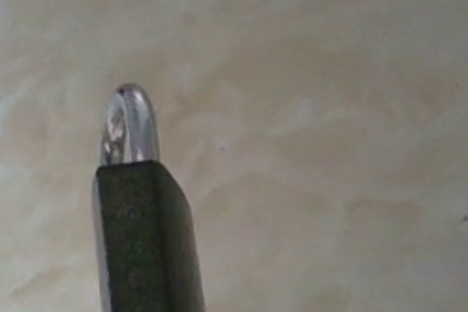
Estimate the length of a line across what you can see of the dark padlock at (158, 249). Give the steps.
Real span ~ 1.3 cm
Edges: (98, 255), (193, 247)
Span in the image = sqrt((193 - 98)**2 + (255 - 247)**2) = 95 px
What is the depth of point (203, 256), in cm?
20.2
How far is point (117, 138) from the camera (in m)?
0.128
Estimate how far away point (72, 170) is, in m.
0.232
